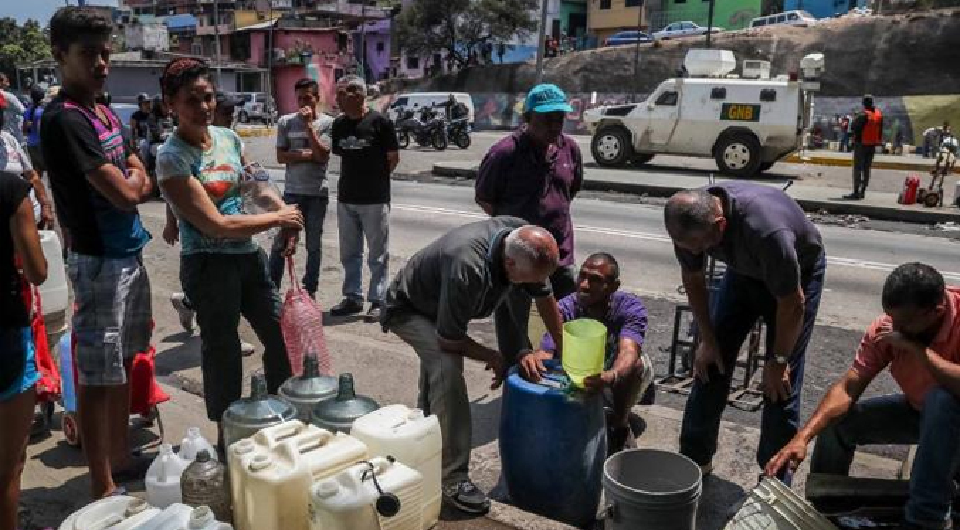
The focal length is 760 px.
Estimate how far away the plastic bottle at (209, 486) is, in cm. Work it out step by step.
Edge pixels: (211, 450), (217, 519)
Actual span ≈ 25.2 cm
Span in pixels = √((217 - 211)² + (519 - 450)²) = 69 px
Distance from the camera = focal length × actual span / span in pixels = 760 × 25.2 / 69 = 277.6 cm
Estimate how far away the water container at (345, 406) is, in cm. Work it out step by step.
Edge pixels: (311, 422), (354, 382)
Actual span ≈ 23.8 cm
Span in pixels = √((354 - 311)² + (422 - 382)²) = 59 px
Distance from the camera = focal length × actual span / span in pixels = 760 × 23.8 / 59 = 306.6 cm
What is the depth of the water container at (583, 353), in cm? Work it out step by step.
Edge pixels: (585, 318), (582, 389)
Actual span ≈ 29.3 cm
Span in pixels = √((585 - 582)² + (389 - 318)²) = 71 px
Distance from the camera = focal length × actual span / span in pixels = 760 × 29.3 / 71 = 313.6 cm
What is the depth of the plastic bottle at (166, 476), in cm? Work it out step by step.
Edge pixels: (169, 443), (155, 506)
Actual span ≈ 23.8 cm
Span in pixels = √((169 - 155)² + (506 - 443)²) = 65 px
Distance from the camera = focal length × actual span / span in pixels = 760 × 23.8 / 65 = 278.3 cm
